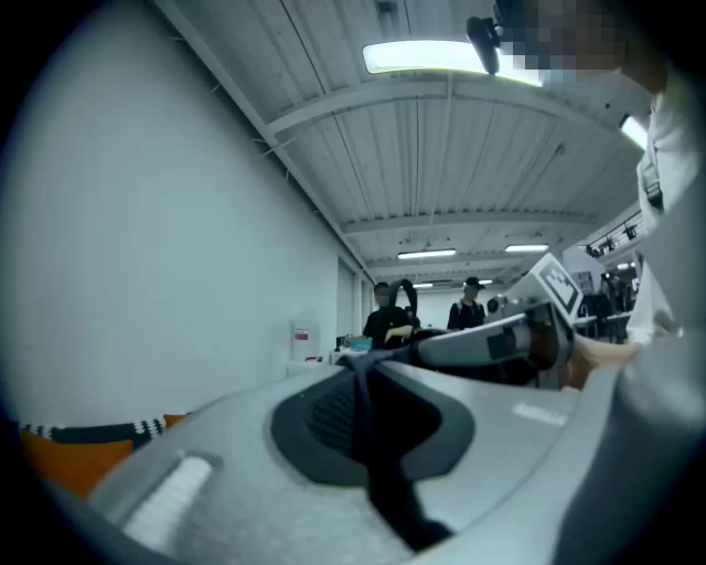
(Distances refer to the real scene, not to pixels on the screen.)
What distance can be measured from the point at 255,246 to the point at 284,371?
1339 mm

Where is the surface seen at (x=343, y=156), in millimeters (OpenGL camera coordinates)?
(-177, 1547, -1780)

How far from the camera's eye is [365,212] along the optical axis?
113.27 inches

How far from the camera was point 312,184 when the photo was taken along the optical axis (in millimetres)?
2093

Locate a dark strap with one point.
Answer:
[373, 447]

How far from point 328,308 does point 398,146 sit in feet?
8.541

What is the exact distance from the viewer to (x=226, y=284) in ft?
3.578

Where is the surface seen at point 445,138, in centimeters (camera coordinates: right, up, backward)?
(100.0, 163.9, -143.6)

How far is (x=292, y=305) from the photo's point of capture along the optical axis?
1920 millimetres

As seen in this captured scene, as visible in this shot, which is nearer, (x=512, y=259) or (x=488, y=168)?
(x=488, y=168)

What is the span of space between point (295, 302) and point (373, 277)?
3450 mm

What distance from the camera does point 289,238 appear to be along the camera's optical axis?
75.59 inches

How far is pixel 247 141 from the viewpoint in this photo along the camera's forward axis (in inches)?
45.61

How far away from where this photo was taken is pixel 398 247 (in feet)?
13.539

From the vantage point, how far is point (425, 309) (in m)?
5.342

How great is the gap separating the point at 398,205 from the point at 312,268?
1.789m

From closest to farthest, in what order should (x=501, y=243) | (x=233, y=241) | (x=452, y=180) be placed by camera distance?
(x=233, y=241), (x=452, y=180), (x=501, y=243)

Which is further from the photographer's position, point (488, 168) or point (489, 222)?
point (489, 222)
